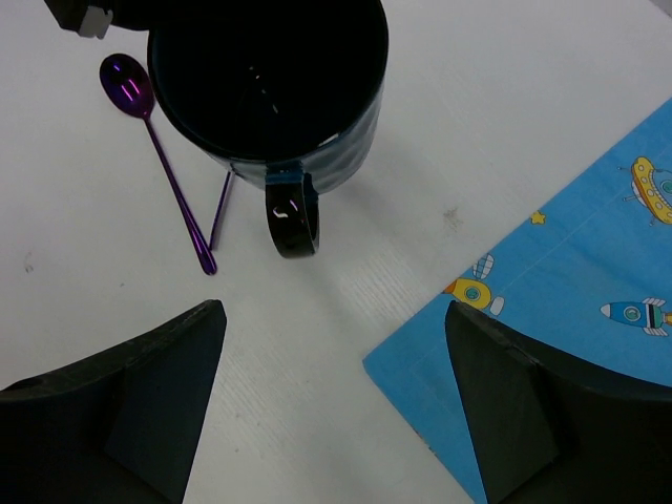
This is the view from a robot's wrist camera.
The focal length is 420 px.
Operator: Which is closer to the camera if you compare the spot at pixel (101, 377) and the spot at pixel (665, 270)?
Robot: The spot at pixel (101, 377)
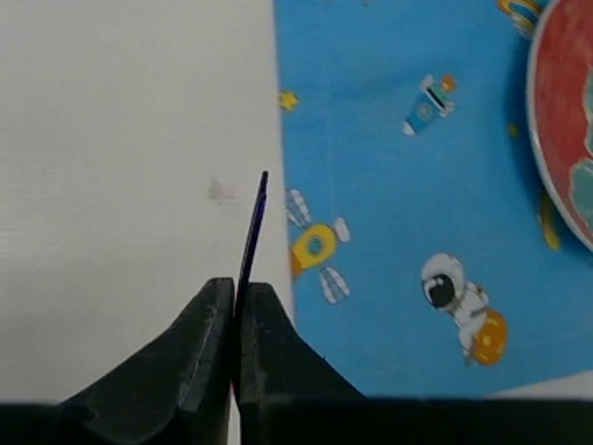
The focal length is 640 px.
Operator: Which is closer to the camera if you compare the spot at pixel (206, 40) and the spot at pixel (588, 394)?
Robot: The spot at pixel (206, 40)
